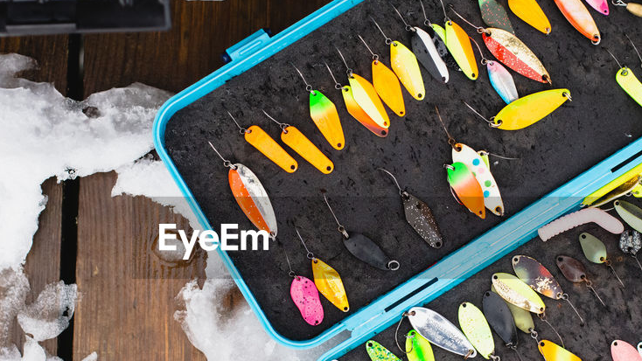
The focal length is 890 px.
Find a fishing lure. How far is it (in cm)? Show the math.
Location: (476, 170)
Edges: (438, 107), (502, 215)
Size in the image = √((502 - 438)² + (215 - 107)²) = 126 px
Real size ≈ 5.2 cm
Depth = focal length · real size / size in the image = 890 · 5.2 / 126 = 36.7 cm
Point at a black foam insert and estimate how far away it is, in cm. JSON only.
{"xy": [420, 124], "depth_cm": 37.2}
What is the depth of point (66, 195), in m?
0.404
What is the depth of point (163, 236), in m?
0.403
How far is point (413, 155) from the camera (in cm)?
37.2
